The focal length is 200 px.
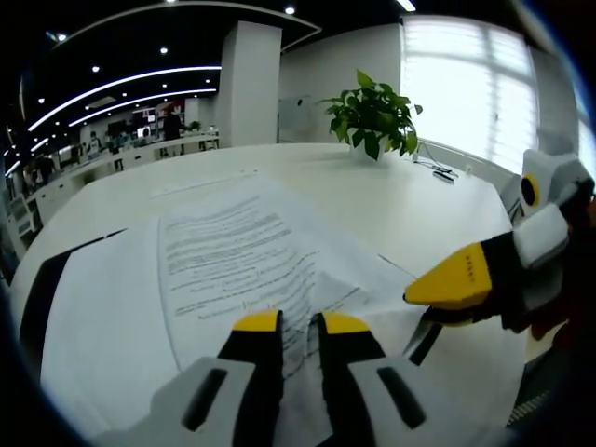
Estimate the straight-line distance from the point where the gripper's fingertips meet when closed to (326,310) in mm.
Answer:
16

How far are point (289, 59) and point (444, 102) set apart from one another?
2.993m

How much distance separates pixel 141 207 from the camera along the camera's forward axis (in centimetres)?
27.6

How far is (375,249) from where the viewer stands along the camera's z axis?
20.5cm

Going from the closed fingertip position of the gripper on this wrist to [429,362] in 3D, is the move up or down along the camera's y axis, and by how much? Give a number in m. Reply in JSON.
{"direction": "down", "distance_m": 0.037}

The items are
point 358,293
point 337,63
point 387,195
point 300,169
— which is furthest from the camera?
point 337,63

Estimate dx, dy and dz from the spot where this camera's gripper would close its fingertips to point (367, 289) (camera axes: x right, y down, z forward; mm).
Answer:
(48, -8, 24)

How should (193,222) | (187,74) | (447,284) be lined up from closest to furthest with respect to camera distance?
(447,284)
(193,222)
(187,74)

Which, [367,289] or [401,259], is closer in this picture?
[367,289]

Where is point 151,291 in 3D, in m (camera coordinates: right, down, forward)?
(-0.122, 0.056, 0.120)

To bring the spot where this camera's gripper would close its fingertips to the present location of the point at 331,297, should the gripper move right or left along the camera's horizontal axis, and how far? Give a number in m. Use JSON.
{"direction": "right", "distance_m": 0.019}

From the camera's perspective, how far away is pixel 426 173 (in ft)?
2.254

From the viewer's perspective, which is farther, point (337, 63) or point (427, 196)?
point (337, 63)

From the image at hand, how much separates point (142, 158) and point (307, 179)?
2.075 metres

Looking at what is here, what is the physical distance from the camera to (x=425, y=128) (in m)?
1.681

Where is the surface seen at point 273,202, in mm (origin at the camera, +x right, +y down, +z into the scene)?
(-39, -31, 286)

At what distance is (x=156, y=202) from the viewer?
0.295 metres

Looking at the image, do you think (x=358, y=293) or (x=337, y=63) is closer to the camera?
(x=358, y=293)

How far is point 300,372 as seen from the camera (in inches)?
3.26

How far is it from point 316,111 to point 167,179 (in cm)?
282.5

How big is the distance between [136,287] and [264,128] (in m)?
2.918

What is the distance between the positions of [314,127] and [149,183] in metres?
2.844

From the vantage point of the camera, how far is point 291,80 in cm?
292.1

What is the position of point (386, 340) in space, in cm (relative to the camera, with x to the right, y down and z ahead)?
(5.4, 7.3, 9.8)

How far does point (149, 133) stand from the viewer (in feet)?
9.572

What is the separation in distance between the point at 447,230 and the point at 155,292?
14.99 inches

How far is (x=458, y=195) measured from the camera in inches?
18.10
